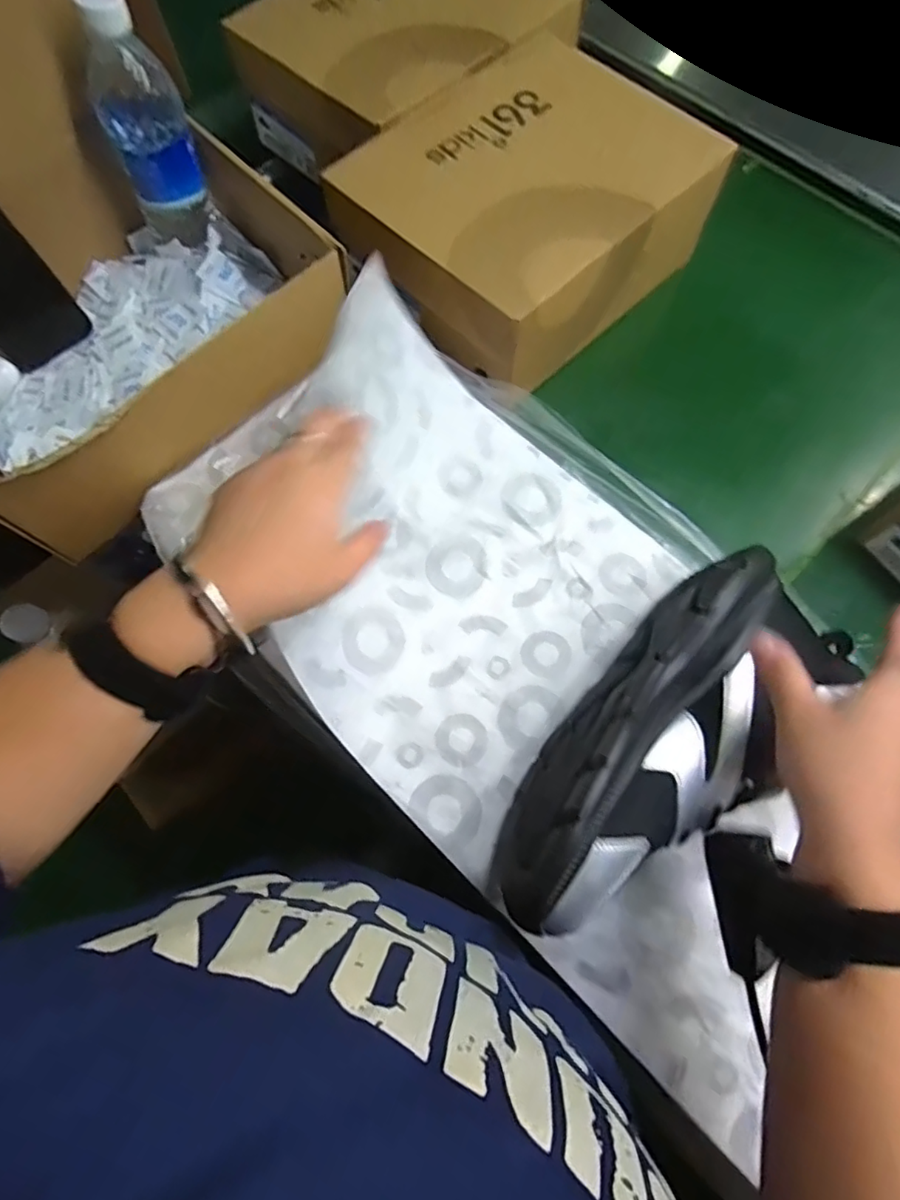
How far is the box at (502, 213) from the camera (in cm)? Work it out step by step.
Edge pixels: (437, 346), (704, 124)
Real size across the line of sight ≈ 32.5 cm
Size in pixels = sqrt((704 - 437)^2 + (346 - 124)^2) = 347 px
Focal length ≈ 580 px
Depth = focal length * real size / size in pixels = 580 * 32.5 / 347 = 54.3 cm
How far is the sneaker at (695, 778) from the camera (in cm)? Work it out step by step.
Edge pixels: (779, 577), (509, 918)
Real size across the line of sight ≈ 26.9 cm
Size in pixels = sqrt((779 - 509)^2 + (918 - 577)^2) = 435 px
Depth = focal length * real size / size in pixels = 580 * 26.9 / 435 = 35.9 cm
